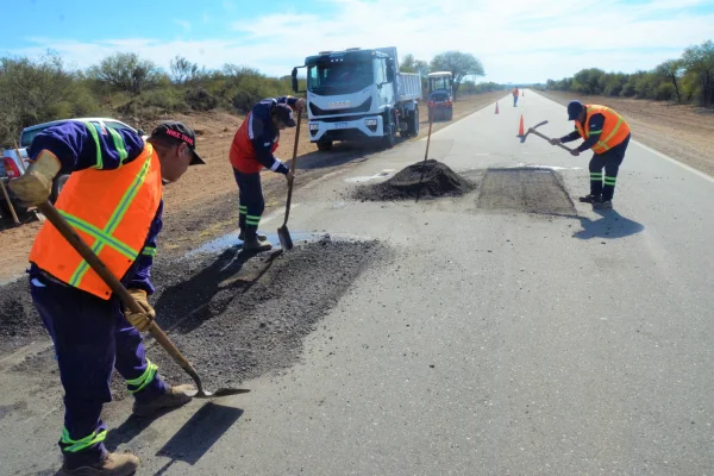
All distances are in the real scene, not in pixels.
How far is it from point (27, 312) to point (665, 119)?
31.5m

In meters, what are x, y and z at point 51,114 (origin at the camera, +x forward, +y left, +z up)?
(17.70, 10.33, 4.17)

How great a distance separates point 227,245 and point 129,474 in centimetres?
387

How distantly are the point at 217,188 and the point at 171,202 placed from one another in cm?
125

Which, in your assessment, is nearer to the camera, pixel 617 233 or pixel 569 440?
pixel 569 440

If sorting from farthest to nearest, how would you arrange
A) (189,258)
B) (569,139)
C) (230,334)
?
1. (569,139)
2. (189,258)
3. (230,334)

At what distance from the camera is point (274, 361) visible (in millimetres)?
3621

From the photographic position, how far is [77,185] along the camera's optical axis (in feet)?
7.64

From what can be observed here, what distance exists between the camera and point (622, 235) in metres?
6.23

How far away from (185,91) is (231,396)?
90.5 ft

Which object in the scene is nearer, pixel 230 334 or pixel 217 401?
pixel 217 401

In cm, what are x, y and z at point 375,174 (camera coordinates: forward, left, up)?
(1110, -39, 135)

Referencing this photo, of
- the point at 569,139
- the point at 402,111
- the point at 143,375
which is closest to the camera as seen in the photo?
the point at 143,375

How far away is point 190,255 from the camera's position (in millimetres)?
5941

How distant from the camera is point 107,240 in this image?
2.36 meters

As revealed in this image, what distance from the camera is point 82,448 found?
8.09 ft

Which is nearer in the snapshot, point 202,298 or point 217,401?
point 217,401

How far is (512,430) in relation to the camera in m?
2.80

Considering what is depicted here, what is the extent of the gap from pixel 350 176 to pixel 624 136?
5.23m

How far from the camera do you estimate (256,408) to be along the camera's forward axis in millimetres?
3074

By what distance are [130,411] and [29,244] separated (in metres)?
5.85

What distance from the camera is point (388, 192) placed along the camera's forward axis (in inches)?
342

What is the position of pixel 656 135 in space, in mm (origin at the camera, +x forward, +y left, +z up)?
(18578, -10634, 3657)
